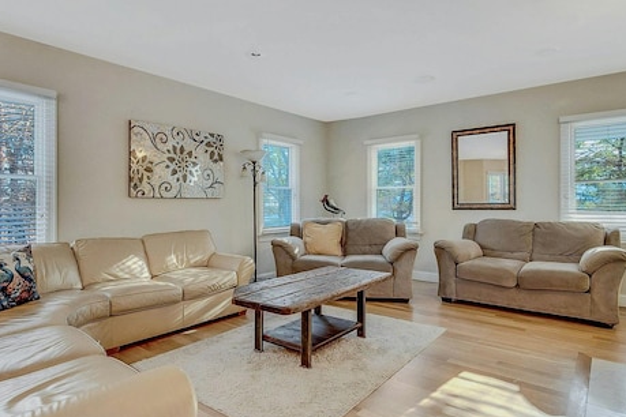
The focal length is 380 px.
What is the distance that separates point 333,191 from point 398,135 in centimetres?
141

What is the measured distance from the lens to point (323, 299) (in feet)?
8.49

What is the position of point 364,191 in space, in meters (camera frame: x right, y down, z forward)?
(0.82, -0.27, 6.09)

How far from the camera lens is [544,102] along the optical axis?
15.0 ft

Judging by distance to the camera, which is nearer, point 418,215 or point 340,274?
point 340,274

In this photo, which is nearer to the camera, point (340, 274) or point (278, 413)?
point (278, 413)

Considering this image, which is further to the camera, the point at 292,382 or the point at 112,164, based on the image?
the point at 112,164

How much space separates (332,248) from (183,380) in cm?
373

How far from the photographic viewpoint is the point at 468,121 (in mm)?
5115

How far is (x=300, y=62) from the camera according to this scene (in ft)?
12.2

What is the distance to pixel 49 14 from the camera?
9.02 feet

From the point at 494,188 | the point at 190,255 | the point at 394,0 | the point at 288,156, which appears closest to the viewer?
the point at 394,0

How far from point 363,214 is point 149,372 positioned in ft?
17.0

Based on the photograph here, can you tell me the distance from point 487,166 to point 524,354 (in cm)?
278

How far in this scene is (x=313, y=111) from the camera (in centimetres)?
573

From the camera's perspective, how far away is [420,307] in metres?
4.11

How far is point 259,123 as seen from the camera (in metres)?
5.30

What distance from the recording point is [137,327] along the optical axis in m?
2.96

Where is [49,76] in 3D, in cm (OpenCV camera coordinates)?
(-229, -114, 329)

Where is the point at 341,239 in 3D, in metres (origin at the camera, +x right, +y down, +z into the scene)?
(0.37, 0.40, 4.94)

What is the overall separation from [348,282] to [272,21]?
6.86ft

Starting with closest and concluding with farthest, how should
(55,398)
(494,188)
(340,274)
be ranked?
(55,398) → (340,274) → (494,188)

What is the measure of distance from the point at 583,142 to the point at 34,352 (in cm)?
527
